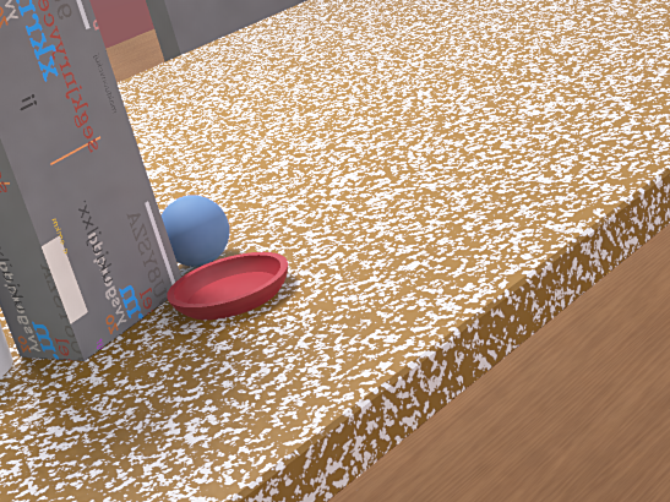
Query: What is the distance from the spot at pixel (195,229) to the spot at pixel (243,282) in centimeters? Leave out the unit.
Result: 4.6
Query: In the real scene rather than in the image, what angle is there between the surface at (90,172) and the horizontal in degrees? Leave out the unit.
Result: 90
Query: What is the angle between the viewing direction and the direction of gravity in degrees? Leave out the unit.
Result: 70
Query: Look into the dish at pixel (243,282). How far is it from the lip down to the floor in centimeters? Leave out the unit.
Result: 0.8
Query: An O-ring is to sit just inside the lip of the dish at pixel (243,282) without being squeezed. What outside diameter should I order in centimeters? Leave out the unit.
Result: 5.7
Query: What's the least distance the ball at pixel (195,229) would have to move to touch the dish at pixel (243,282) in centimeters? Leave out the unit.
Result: 1.4
